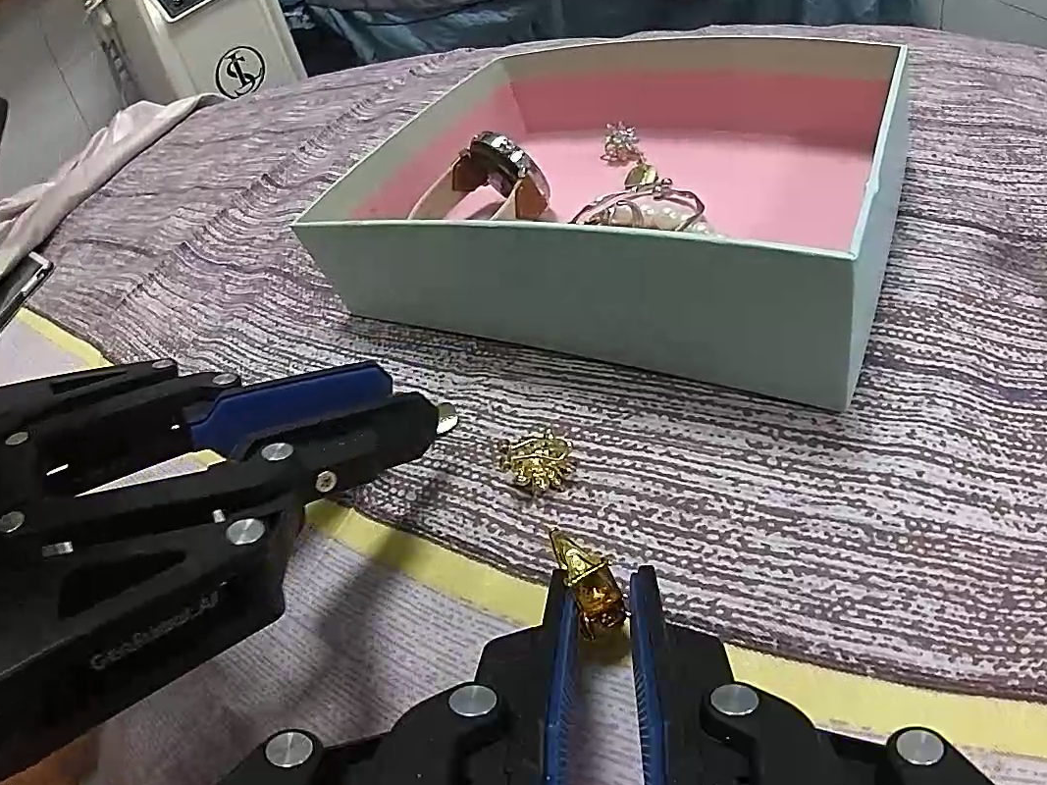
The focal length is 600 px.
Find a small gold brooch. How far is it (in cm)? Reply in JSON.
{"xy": [539, 462], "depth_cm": 15.4}
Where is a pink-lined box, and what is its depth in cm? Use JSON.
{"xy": [790, 134], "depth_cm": 22.9}
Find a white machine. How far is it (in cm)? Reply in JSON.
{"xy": [190, 15], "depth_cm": 84.9}
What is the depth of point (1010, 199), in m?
0.18
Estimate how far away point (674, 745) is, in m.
0.07
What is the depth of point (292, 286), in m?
0.25
